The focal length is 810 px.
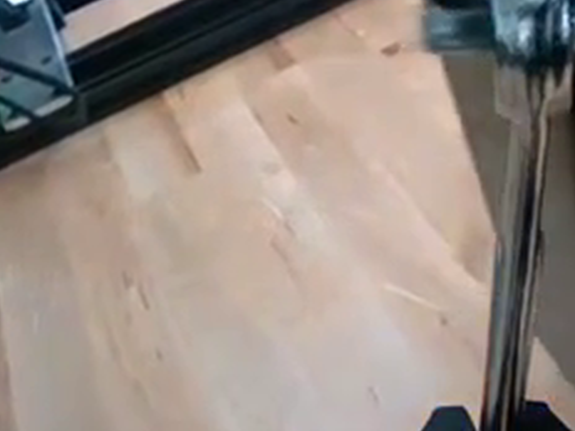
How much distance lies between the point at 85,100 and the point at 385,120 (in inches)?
8.54

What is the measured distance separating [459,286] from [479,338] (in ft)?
0.107

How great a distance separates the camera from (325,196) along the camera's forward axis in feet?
1.431

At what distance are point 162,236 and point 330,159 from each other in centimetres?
10.2

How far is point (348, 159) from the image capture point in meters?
0.453

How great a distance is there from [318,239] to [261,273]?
3.4 centimetres

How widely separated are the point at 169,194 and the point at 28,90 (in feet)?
0.499

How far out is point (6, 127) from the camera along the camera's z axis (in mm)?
568

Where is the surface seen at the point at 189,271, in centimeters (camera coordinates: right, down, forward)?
(-4.9, 3.0, 43.0)

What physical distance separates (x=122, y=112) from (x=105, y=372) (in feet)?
0.753

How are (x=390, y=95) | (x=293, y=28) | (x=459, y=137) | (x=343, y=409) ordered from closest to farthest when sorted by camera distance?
(x=343, y=409)
(x=459, y=137)
(x=390, y=95)
(x=293, y=28)

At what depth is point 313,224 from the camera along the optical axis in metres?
0.423

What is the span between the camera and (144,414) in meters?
0.367

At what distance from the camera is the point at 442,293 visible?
35.7 cm

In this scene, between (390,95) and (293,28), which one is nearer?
(390,95)

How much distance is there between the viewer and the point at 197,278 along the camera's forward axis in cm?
42.4

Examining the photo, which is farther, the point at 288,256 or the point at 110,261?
the point at 110,261

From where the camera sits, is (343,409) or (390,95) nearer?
(343,409)

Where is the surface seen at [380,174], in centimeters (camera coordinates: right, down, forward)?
(5.1, -2.2, 43.3)

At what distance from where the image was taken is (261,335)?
378mm

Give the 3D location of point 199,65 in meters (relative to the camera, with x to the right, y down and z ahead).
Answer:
(-0.057, -0.101, 0.578)

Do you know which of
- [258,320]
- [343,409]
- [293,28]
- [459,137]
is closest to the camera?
[343,409]

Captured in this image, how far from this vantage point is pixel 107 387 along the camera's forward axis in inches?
15.31
